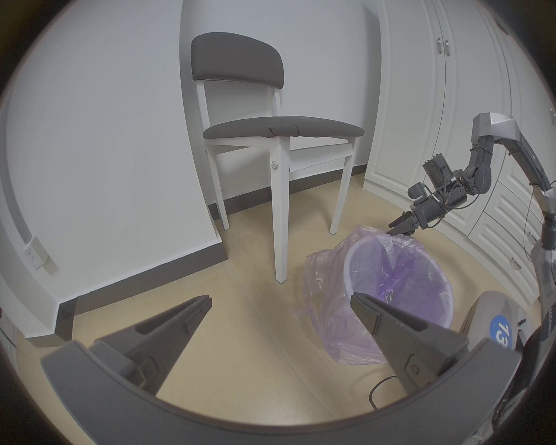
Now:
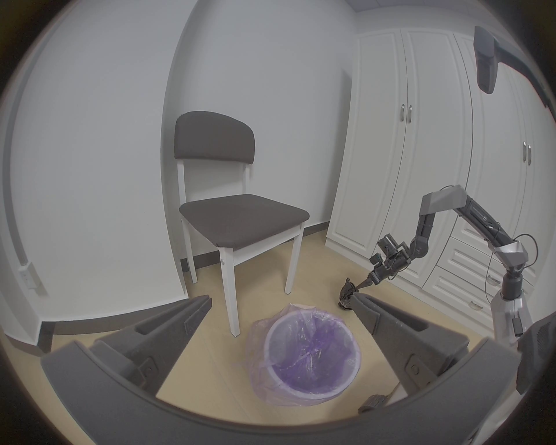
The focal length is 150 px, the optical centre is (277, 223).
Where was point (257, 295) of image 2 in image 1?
[299, 236]
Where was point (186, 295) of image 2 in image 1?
[219, 240]
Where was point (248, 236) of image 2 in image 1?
[311, 124]
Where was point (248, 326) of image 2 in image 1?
[295, 270]
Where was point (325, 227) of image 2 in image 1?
[362, 170]
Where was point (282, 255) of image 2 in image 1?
[320, 197]
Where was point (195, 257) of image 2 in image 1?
[226, 201]
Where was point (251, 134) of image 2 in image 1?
[278, 56]
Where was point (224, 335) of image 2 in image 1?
[268, 282]
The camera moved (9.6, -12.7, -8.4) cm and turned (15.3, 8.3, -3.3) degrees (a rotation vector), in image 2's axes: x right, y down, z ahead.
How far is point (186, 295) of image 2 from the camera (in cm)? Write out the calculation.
Match in image 1: (219, 240)
Lens distortion: too large to triangulate
Estimated depth: about 51.1 cm
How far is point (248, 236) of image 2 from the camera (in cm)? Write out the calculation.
Match in image 1: (311, 124)
Lens distortion: too large to triangulate
Estimated depth: about 34.6 cm
